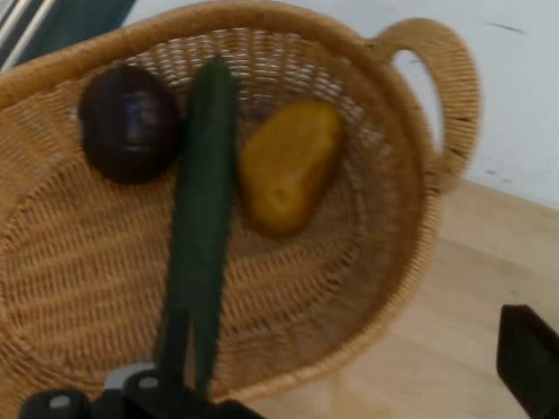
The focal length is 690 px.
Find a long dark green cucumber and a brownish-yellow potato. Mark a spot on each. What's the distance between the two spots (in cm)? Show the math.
Long dark green cucumber: pixel (207, 167), depth ≈ 44.8 cm
Brownish-yellow potato: pixel (288, 164), depth ≈ 43.8 cm
Offset in the image plane ≈ 5.2 cm
Depth offset = 44.8 - 43.8 = 1.0 cm
Distance = √(offset in the image plane² + depth offset²) = √(5.2² + 1.0²) = 5.3 cm
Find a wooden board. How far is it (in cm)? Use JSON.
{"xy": [426, 380], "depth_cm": 43.4}
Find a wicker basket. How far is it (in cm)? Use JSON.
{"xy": [25, 261], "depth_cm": 51.1}
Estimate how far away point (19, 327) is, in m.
0.492
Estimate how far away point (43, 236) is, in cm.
51.4
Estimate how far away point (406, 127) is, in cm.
42.3
